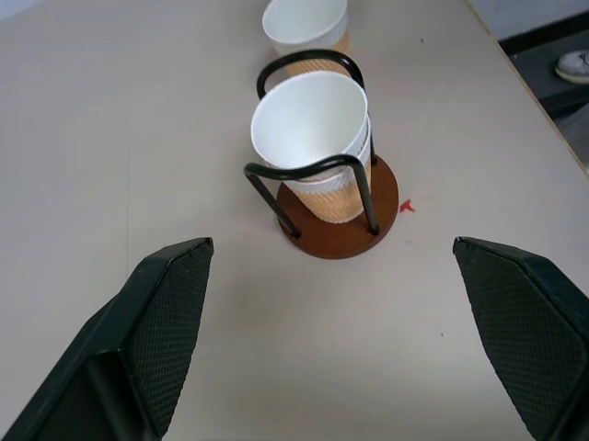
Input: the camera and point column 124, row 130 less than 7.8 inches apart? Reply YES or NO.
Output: NO
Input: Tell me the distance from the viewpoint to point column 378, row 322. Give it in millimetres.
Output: The camera is 269 millimetres from point column 378, row 322.
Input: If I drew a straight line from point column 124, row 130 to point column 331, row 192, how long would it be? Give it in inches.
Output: About 12.0 inches apart.
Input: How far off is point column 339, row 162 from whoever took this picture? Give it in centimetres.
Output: Estimated at 19.2 centimetres.
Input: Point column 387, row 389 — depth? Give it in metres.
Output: Point column 387, row 389 sits about 0.251 metres away.
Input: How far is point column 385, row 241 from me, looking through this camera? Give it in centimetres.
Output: Estimated at 28.9 centimetres.
